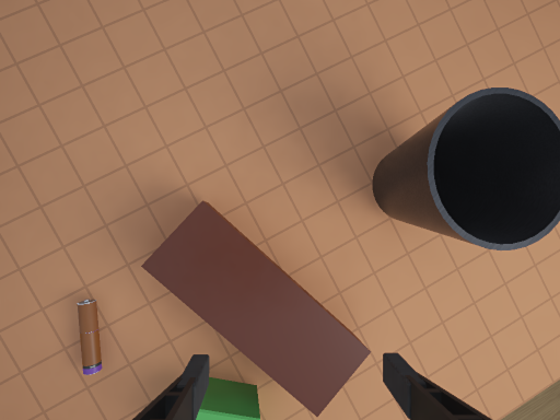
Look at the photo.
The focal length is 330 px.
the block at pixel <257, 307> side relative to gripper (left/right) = Left.
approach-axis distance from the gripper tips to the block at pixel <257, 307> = 7.4 centimeters.
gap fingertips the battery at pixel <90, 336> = 15.1 centimeters.
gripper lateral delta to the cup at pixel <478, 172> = 12.2 centimeters to the right.
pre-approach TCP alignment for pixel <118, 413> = 10.8 centimeters to the left; 7.4 centimeters down.
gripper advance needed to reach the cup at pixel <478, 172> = 8.4 centimeters.
